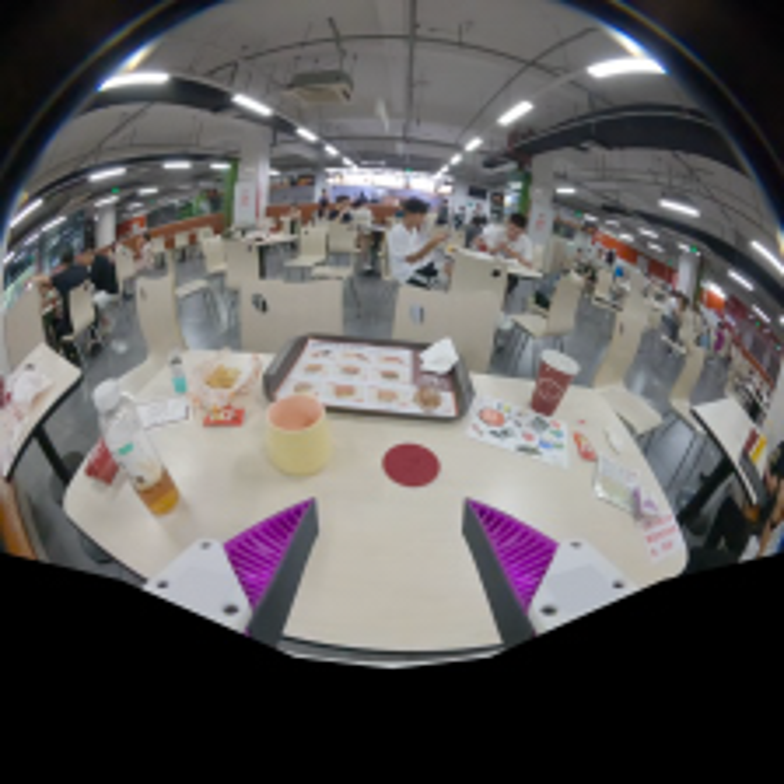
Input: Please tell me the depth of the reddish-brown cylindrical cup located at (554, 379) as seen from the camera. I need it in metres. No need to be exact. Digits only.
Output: 0.56
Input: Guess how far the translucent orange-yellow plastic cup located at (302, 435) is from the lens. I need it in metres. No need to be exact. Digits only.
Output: 0.39
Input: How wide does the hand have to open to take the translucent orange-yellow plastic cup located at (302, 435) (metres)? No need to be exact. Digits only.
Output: 0.08
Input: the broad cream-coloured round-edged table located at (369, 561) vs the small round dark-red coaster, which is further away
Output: small round dark-red coaster
